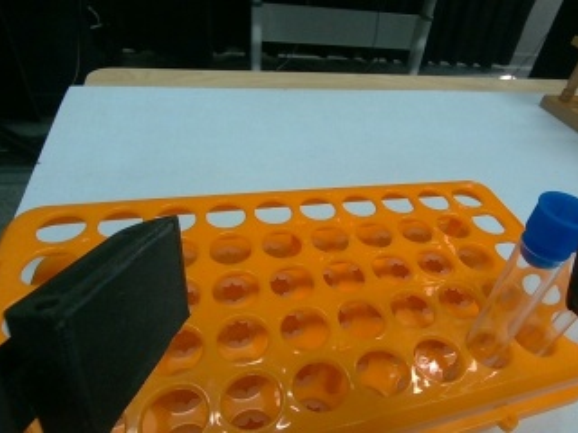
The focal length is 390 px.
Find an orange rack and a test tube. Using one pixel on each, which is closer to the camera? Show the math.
Orange rack: at (344, 275), depth ~ 17.2 cm
Test tube: at (548, 242), depth ~ 10.5 cm
Depths: 10.5 < 17.2
Closer: test tube
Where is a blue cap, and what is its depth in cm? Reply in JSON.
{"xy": [560, 213], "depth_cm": 10.7}
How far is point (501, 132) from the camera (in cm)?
42.0
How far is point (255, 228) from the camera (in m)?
0.18
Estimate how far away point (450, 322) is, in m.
0.16
